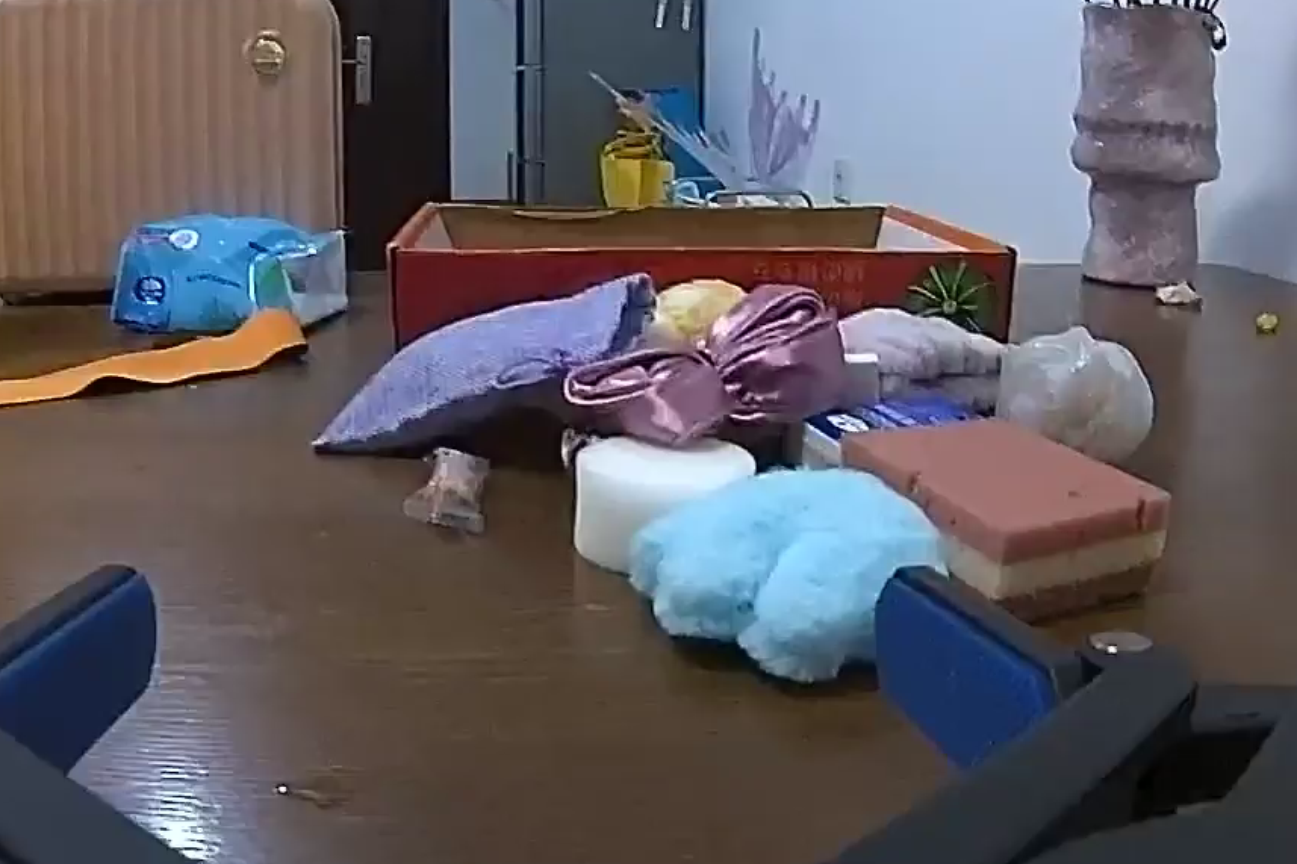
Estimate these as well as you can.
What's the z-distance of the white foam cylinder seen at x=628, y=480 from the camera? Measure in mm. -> 341 mm.
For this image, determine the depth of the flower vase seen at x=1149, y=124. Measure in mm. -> 806 mm.
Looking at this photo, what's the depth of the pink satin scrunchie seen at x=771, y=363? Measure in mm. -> 412 mm.
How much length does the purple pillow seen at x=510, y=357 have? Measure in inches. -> 5.4 in.
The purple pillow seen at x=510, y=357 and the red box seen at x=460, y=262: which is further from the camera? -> The red box.
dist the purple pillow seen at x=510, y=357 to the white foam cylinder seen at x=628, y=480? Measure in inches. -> 4.0 in.
